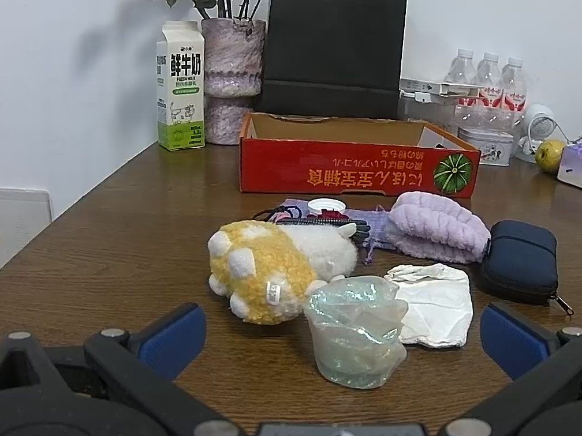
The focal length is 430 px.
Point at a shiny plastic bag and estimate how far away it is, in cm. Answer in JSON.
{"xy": [353, 316], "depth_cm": 23.0}
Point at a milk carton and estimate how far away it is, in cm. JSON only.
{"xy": [180, 51], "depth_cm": 68.9}
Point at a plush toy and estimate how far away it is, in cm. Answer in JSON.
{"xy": [260, 267], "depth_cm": 25.2}
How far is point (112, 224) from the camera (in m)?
0.42
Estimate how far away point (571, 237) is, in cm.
49.7
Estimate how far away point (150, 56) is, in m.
0.83
